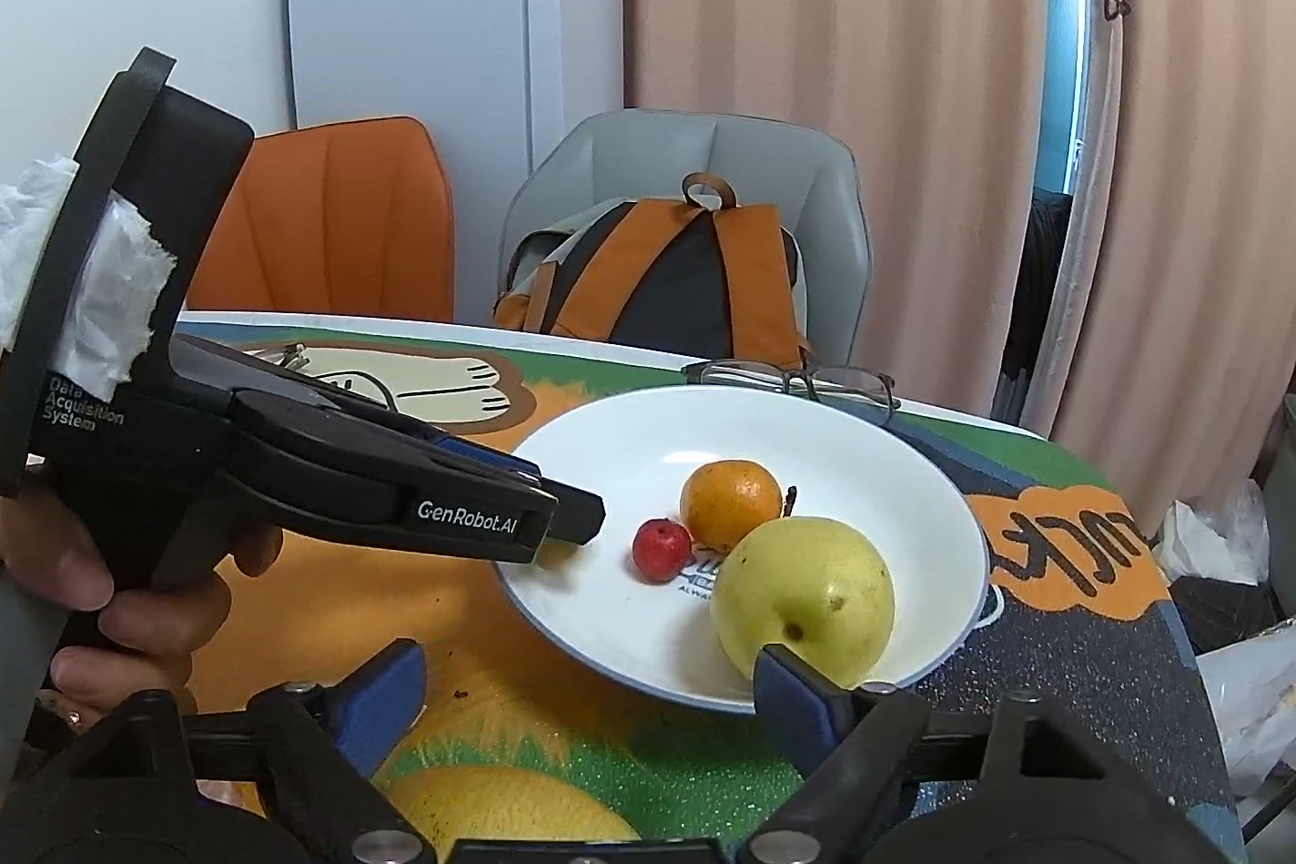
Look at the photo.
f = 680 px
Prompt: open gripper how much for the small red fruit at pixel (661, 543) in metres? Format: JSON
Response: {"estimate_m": 0.023}

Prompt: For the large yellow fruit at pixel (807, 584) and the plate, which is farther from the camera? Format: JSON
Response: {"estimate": "plate"}

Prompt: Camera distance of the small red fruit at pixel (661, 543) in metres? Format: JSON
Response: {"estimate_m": 0.266}

